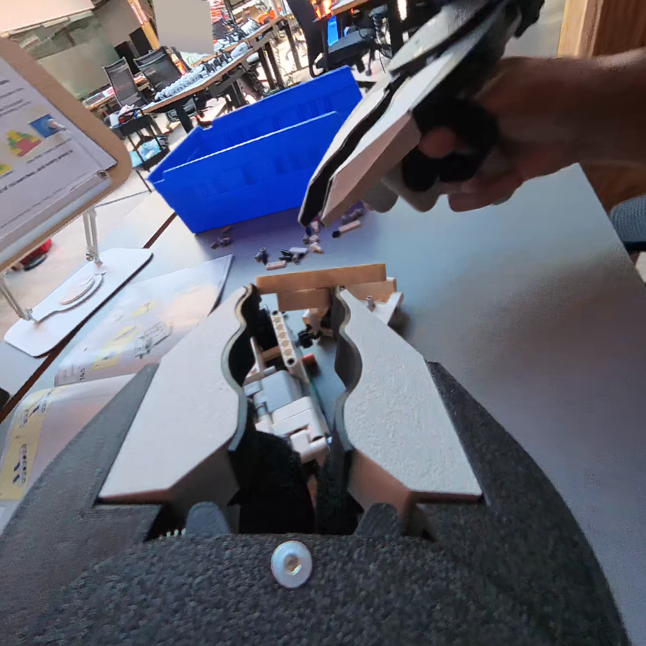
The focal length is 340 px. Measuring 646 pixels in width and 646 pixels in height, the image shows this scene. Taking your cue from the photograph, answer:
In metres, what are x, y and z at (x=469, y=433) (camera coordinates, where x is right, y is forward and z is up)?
(0.032, 0.077, -0.024)

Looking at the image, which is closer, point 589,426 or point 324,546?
point 324,546

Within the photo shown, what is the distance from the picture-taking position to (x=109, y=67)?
12.915 feet

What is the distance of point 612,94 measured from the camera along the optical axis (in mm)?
210

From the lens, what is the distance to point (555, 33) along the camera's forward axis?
9.100ft

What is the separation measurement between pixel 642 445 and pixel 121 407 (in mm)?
234

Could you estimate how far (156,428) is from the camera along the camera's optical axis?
0.236 ft

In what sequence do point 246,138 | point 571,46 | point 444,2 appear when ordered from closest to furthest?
point 444,2 → point 246,138 → point 571,46

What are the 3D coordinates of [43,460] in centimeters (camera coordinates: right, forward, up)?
(-24.2, 27.3, -12.0)

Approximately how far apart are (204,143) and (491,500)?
2.299ft

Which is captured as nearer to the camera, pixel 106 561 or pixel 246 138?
pixel 106 561

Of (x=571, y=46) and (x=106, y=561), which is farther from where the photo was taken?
(x=571, y=46)

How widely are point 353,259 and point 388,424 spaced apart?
0.295m

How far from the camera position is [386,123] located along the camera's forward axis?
0.179 m

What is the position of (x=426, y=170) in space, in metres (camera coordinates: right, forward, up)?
(0.058, 0.199, 0.086)

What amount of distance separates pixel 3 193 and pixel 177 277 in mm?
209

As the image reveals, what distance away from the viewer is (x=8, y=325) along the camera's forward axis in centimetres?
236.0

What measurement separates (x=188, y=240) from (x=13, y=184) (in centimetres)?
21.5

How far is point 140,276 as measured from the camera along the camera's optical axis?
0.492 meters

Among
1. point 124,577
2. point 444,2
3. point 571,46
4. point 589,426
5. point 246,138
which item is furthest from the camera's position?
point 571,46

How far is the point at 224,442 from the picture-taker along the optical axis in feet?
0.230

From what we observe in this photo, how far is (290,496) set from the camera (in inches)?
6.26

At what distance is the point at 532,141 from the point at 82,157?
508 millimetres
